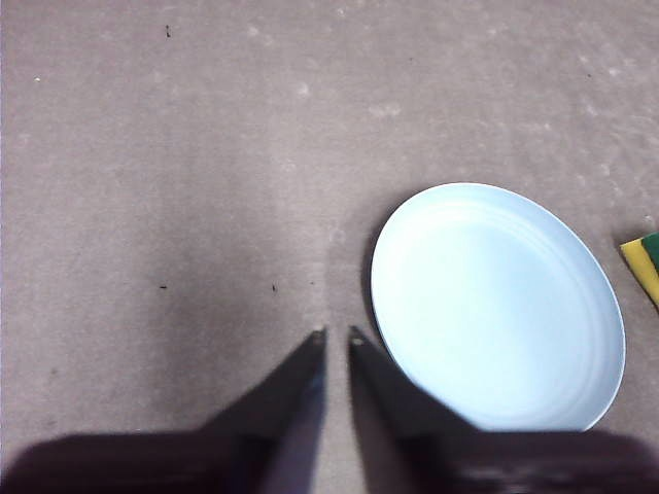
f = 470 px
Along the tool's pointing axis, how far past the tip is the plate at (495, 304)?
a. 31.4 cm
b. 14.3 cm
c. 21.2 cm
c. 21.2 cm

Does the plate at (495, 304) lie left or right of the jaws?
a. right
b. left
a. right

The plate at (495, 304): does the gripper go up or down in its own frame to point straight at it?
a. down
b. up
a. down

